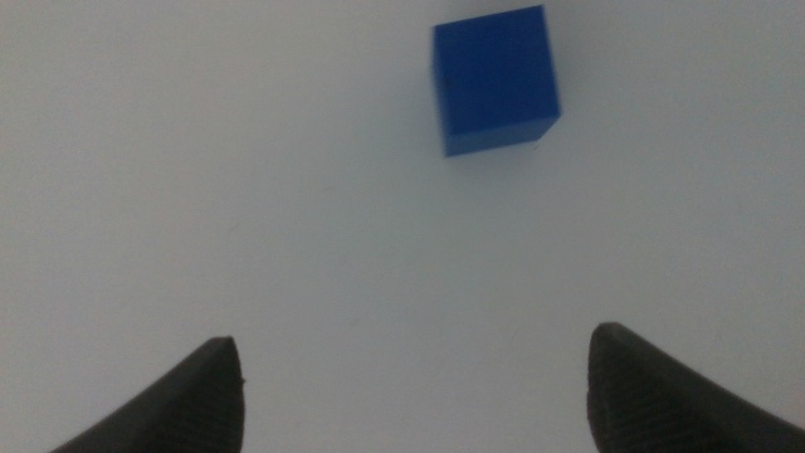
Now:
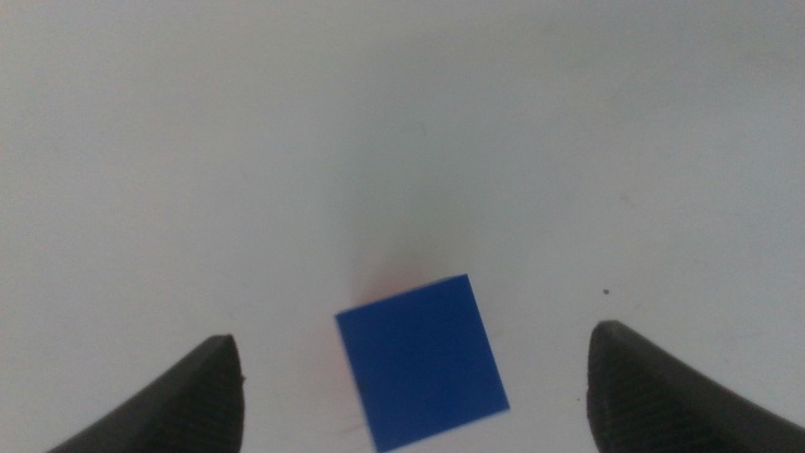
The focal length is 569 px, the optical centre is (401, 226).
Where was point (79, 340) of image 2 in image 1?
[576, 338]
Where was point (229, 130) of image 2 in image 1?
[754, 141]
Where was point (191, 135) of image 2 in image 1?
[714, 140]
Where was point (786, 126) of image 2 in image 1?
out of view
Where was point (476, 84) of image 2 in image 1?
out of view
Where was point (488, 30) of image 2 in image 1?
out of view
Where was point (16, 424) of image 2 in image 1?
[504, 411]
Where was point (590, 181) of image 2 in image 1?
out of view
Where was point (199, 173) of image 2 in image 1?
[717, 183]
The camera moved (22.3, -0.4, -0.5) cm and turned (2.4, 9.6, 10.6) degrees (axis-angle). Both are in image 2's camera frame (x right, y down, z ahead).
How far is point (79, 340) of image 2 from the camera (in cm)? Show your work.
Same point in image 1: (576, 338)
Lens distortion: small
Corrected for the turn = (576, 338) rotated by (-2.4, -9.6, -10.6) degrees = (496, 333)
Disparity in x = 496 − 79 = 417 px
Pixels from centre = 496 − 401 = 95 px
Depth = (focal length × move right − pixels from centre × move ahead) ÷ disparity = (569 × 22.3 − 95 × (-0.5)) ÷ 417 = (12688.7 − (-47.5)) ÷ 417 = 12736.2 ÷ 417 = 30.5 cm
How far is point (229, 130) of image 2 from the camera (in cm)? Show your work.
Same point in image 1: (754, 141)
Lens distortion: small
Corrected for the turn = (754, 141) rotated by (-2.4, -9.6, -10.6) degrees = (615, 121)
Disparity in x = 615 − 229 = 386 px
Pixels from centre = 615 − 401 = 214 px
Depth = (focal length × move right − pixels from centre × move ahead) ÷ disparity = (569 × 22.3 − 214 × (-0.5)) ÷ 386 = (12688.7 − (-107)) ÷ 386 = 12795.7 ÷ 386 = 33.1 cm
